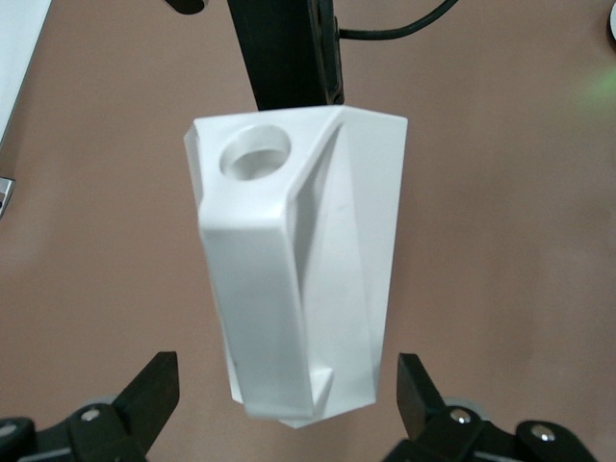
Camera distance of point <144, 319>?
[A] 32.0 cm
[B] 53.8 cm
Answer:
B
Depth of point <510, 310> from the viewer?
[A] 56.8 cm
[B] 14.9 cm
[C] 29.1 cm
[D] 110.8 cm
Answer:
A
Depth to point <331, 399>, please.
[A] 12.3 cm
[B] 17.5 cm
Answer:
A
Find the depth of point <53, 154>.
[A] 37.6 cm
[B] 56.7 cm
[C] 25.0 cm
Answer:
B
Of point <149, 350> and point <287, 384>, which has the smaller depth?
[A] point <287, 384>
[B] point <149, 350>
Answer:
A
